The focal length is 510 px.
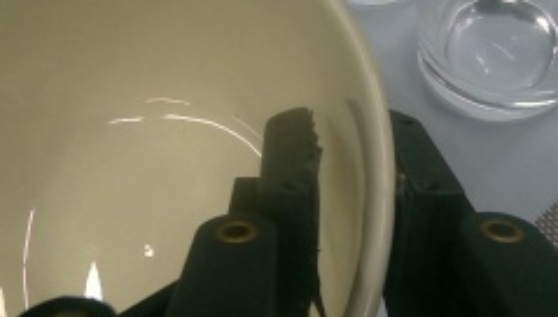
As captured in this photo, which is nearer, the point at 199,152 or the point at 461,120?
the point at 199,152

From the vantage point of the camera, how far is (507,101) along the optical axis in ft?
0.589

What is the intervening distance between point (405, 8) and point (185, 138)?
0.120m

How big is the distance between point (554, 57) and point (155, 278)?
0.138 meters

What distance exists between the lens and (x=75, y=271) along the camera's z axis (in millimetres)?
159

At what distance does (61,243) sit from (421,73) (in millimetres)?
146

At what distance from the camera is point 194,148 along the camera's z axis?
0.527 ft

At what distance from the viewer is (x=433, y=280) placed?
7.5 cm

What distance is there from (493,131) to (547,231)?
0.134ft

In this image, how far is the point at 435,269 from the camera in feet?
0.246

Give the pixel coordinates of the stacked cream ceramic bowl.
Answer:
[31,138]

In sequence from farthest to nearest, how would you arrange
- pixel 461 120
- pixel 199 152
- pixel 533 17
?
pixel 461 120 → pixel 199 152 → pixel 533 17

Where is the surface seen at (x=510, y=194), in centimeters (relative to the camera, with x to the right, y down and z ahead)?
(8.4, 1.3, 18.3)

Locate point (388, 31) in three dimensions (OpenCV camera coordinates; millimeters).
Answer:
(48, -56, 217)

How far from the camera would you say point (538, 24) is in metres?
0.133

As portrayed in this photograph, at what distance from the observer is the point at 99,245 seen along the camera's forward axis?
0.528ft

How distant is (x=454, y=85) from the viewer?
0.181 metres
